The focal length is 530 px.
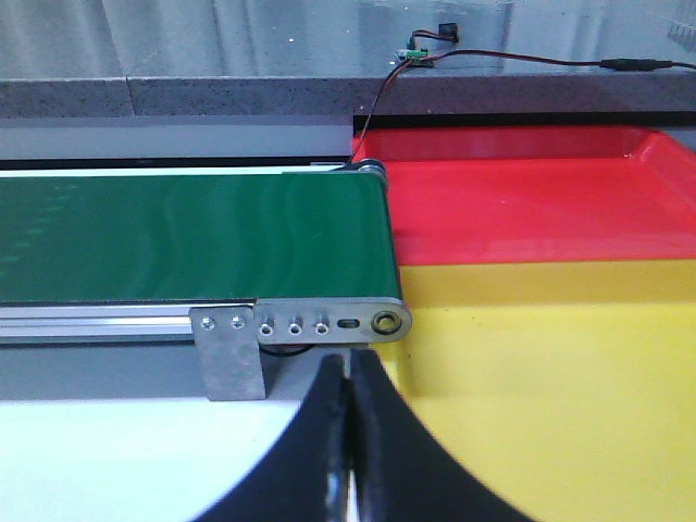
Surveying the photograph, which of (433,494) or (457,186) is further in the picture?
(457,186)

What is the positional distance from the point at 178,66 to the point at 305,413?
54.4 cm

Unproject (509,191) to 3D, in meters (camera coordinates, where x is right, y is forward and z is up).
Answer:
(0.160, 0.520, 0.055)

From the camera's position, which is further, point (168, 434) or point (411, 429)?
point (168, 434)

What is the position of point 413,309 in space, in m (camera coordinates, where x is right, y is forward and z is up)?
(0.049, 0.376, -0.043)

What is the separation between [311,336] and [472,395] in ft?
0.34

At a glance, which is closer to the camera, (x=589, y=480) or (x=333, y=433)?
(x=333, y=433)

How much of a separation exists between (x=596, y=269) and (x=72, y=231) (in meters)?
0.34

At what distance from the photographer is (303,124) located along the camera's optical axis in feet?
1.87

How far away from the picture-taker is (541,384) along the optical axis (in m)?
0.32

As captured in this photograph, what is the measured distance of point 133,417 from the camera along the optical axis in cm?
30.4

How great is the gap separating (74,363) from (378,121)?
37.1 centimetres

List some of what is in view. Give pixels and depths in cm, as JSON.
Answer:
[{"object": "red tray", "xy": [522, 195], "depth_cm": 51.3}, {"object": "yellow tray", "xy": [544, 381], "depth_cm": 31.7}]

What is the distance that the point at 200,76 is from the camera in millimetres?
528

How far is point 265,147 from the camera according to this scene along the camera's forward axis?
585mm

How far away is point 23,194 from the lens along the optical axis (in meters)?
0.38

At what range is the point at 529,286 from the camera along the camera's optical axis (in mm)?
372

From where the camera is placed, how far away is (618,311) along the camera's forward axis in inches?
14.57
